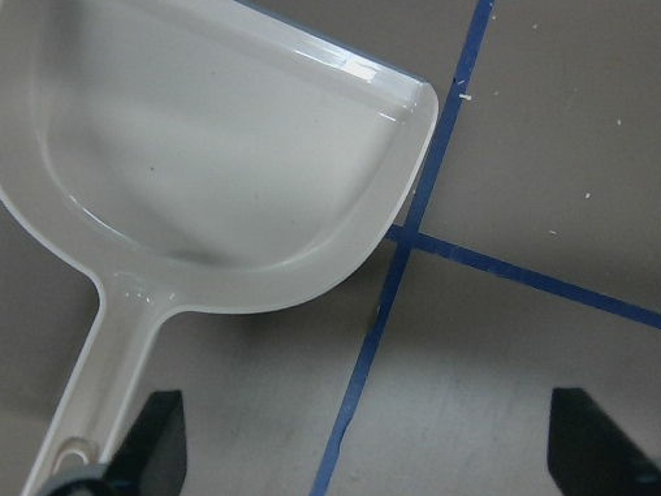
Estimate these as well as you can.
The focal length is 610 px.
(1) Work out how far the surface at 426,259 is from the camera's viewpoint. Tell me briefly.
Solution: From the lens, the surface at 426,259 is about 38.2 cm away.
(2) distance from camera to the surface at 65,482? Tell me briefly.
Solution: The surface at 65,482 is at a depth of 9.7 cm.
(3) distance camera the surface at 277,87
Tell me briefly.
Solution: Looking through the camera, the surface at 277,87 is about 35.1 cm away.
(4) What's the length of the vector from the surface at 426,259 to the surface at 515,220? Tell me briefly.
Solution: Between the surface at 426,259 and the surface at 515,220, the distance is 6.4 cm.
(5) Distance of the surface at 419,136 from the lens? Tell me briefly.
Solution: The camera sees the surface at 419,136 at a depth of 35.6 cm.
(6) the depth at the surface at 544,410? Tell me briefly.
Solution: Looking through the camera, the surface at 544,410 is about 40.9 cm away.
